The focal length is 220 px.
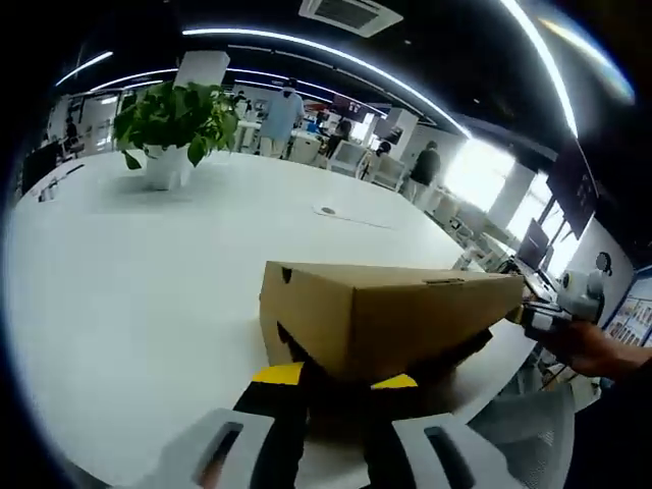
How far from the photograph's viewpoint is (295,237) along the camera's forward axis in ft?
1.425

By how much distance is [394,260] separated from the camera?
1.672 feet

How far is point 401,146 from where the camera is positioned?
488.6cm

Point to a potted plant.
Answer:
[172,127]

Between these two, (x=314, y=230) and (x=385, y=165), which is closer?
(x=314, y=230)

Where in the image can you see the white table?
[132, 295]

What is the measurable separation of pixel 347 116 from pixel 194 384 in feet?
10.802

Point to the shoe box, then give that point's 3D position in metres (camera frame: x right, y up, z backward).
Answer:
(392, 311), at (0.020, -0.016, -0.072)

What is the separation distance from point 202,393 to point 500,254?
7.758ft

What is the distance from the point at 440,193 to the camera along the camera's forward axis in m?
3.664

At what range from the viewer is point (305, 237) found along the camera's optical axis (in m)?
0.447

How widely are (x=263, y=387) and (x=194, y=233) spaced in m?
0.354

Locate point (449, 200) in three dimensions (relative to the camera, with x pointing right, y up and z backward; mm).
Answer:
(2221, 1261, -3619)

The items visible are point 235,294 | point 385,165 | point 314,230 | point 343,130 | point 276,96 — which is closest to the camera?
point 235,294

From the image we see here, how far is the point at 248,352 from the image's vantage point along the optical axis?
0.699 ft

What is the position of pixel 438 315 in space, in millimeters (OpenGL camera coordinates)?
(45, -22, -85)

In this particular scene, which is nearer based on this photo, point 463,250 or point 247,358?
point 247,358

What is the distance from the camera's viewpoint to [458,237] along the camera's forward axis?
8.881 ft

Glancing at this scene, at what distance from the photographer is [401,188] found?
10.658 ft

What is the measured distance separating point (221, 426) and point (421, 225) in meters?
0.940
